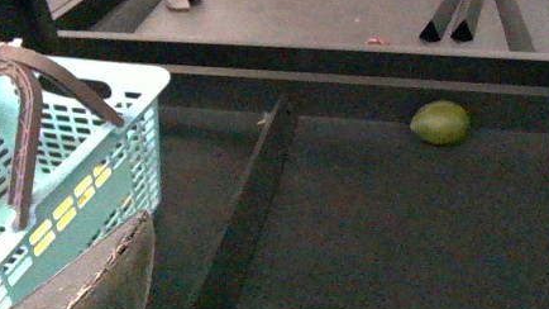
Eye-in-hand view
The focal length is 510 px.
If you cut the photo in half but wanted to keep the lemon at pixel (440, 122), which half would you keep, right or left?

Right.

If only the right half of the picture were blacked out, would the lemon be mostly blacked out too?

Yes.

